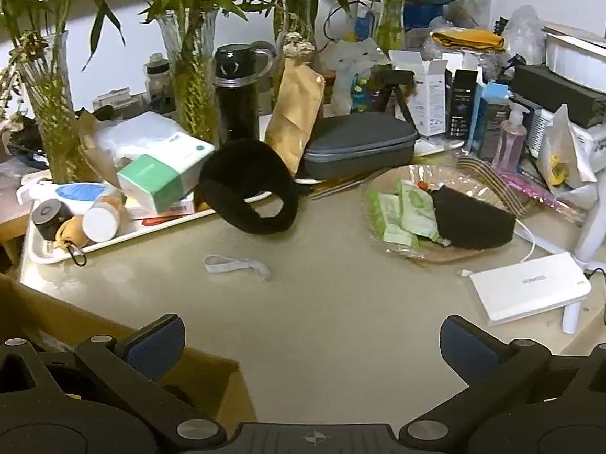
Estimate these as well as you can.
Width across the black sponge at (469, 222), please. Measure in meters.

~0.072 m.

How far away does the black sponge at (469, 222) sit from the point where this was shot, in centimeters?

~51.5 cm.

